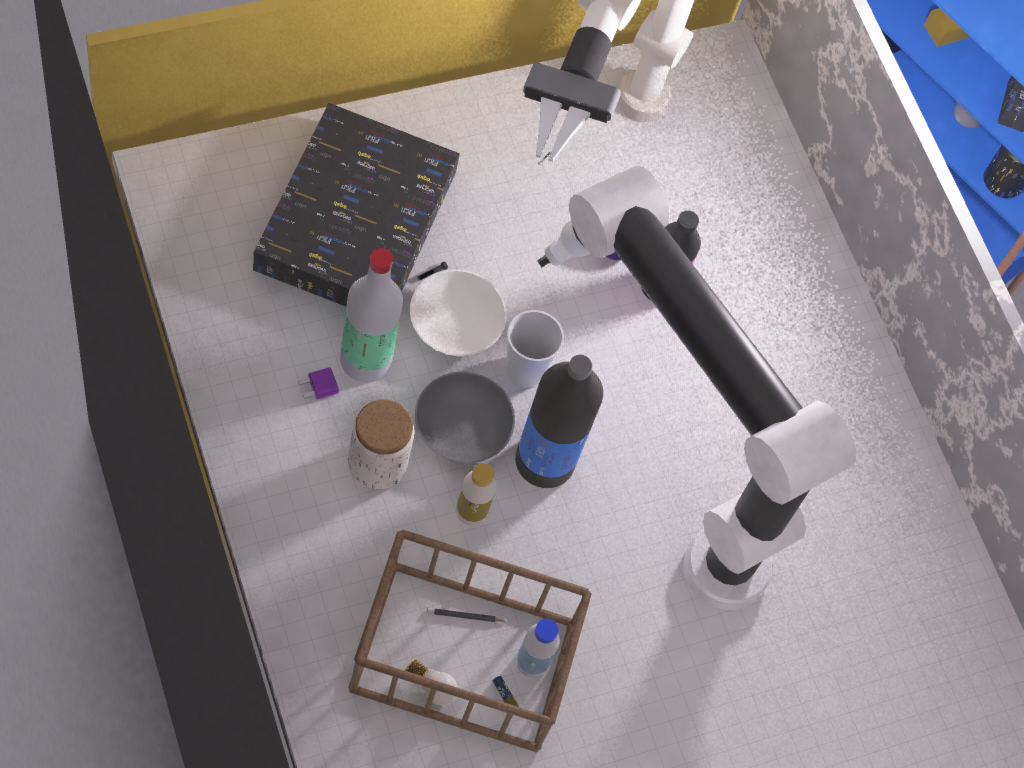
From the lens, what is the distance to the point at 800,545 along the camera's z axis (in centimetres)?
288.8

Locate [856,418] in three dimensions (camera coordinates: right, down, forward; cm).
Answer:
(51.4, 5.1, 299.1)

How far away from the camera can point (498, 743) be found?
2.701 meters

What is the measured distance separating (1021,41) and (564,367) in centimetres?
135.4

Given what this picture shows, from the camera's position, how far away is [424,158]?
3021 millimetres

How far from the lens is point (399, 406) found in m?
2.753

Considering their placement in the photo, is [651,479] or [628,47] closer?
[651,479]

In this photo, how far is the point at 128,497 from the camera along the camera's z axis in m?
3.262

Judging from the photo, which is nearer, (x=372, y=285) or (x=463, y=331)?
(x=372, y=285)

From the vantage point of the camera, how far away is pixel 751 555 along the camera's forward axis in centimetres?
265.7

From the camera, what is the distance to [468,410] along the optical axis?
2906 millimetres

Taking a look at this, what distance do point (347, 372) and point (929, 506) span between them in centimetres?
87.4

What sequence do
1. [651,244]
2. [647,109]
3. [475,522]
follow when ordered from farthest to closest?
[647,109] → [475,522] → [651,244]

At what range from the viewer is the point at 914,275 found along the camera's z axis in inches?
115.52

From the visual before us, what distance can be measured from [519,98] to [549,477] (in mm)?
666

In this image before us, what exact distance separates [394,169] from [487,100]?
0.235 metres

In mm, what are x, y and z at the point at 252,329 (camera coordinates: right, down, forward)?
(-378, -79, 2921)
